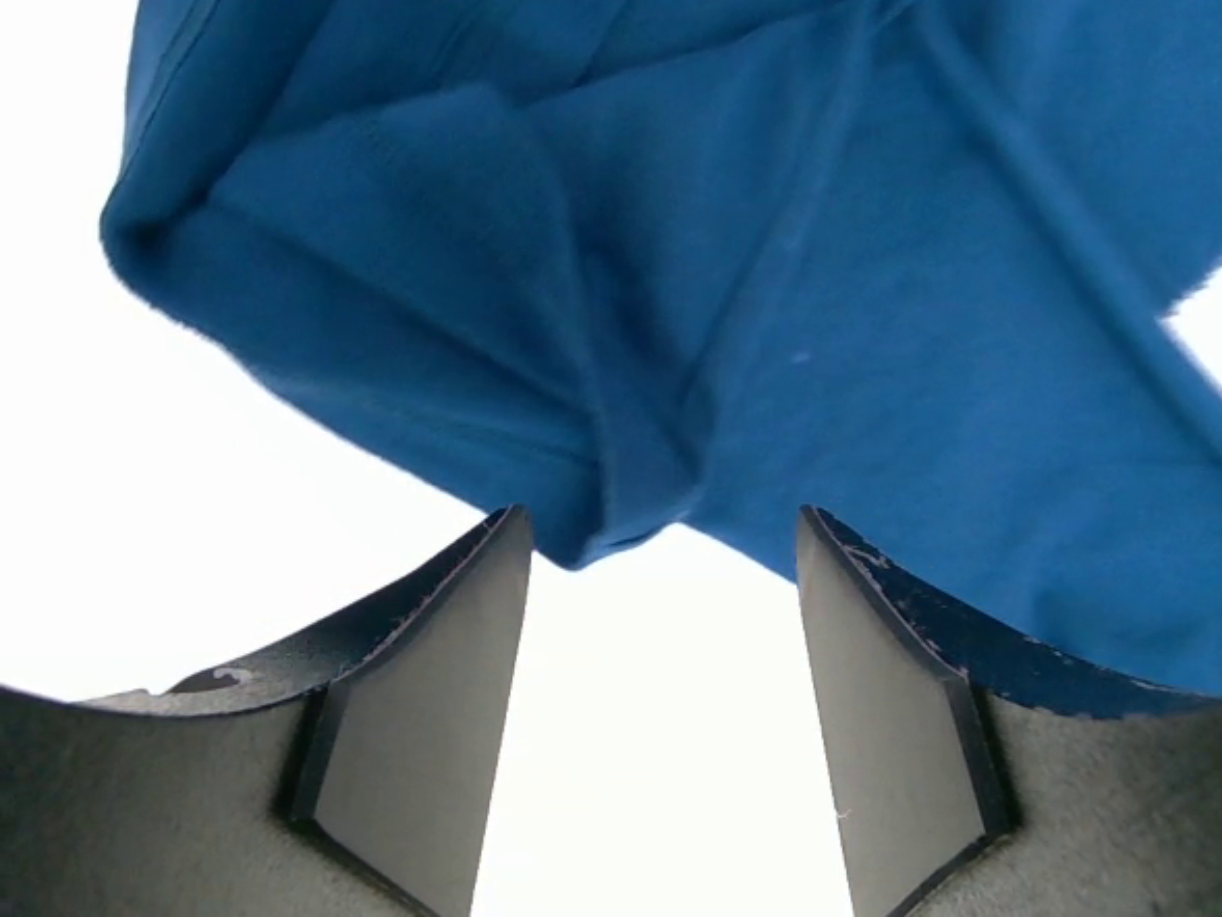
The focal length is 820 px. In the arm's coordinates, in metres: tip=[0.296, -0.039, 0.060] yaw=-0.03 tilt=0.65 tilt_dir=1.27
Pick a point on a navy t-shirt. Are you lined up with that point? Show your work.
Navy t-shirt: pixel (625, 233)
Going straight down, the gripper lands at: (624, 455)
Offset right in the picture ≈ 0.001 m
Offset up in the picture ≈ 0.051 m
Picture right, in the arm's axes = (cos(yaw), sin(yaw)) = (cos(-0.03), sin(-0.03)) = (1.000, -0.030)
Picture up, in the arm's axes = (-sin(yaw), cos(yaw)) = (0.030, 1.000)
Move = offset right × picture right + offset up × picture up = 0.001 × (1.000, -0.030) + 0.051 × (0.030, 1.000) = (0.003, 0.051) m
Target = tip + move = (0.296, -0.039) + (0.003, 0.051) = (0.299, 0.012) m
Length of the move = √(0.003² + 0.051²) = 0.051 m
Lined up (within 0.02 m)? 0.051 ≥ 0.02, so no
